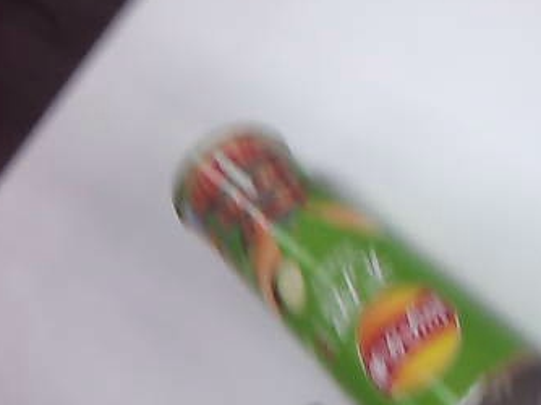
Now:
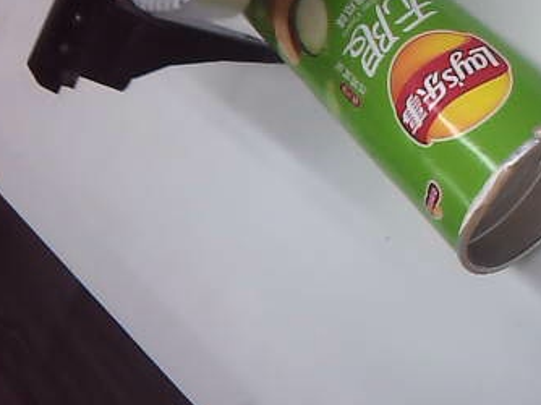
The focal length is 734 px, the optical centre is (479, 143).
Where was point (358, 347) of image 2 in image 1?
out of view
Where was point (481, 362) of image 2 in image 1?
out of view
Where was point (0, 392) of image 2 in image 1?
out of view
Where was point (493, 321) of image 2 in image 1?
out of view
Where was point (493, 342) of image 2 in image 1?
out of view
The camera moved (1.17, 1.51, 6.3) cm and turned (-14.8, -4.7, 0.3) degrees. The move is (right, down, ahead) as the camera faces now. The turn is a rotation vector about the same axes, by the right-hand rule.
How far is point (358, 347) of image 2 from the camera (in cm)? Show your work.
Same point in image 1: out of view, so can't triangulate
Depth by eye: about 31.1 cm
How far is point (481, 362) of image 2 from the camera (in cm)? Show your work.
Same point in image 1: out of view, so can't triangulate
Depth by eye: about 28.5 cm
